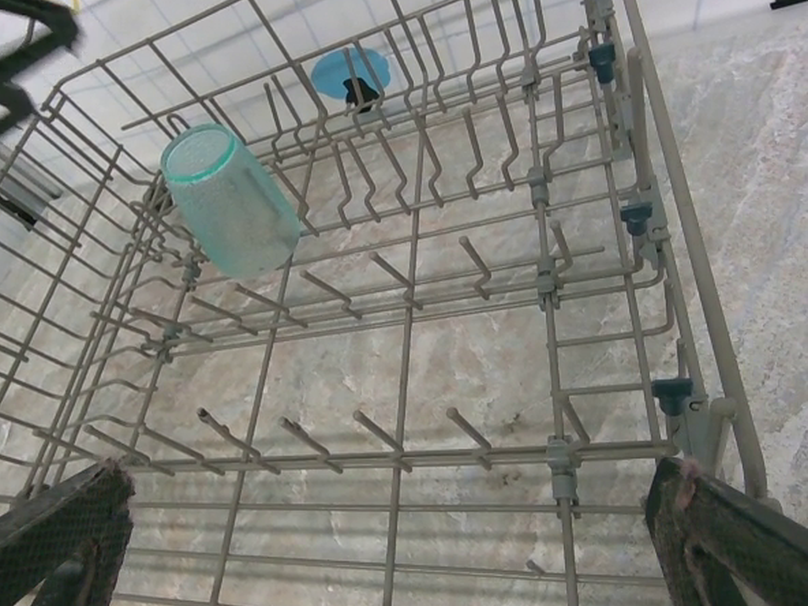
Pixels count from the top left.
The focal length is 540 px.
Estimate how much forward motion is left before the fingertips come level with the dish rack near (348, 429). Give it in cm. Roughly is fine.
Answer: About 22 cm.
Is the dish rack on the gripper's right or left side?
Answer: Left.
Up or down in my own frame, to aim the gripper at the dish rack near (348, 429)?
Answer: Down.
